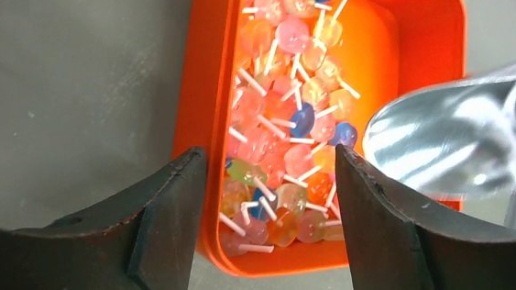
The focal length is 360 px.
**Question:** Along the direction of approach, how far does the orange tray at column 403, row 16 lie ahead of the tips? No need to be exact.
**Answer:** 17 cm

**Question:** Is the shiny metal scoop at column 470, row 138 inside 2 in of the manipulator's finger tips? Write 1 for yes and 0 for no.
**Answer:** 0

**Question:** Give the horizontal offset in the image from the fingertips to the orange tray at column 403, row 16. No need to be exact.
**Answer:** 11 cm to the right

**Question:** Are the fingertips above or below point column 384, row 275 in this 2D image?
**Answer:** above

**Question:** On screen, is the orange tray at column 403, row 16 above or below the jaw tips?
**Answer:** above

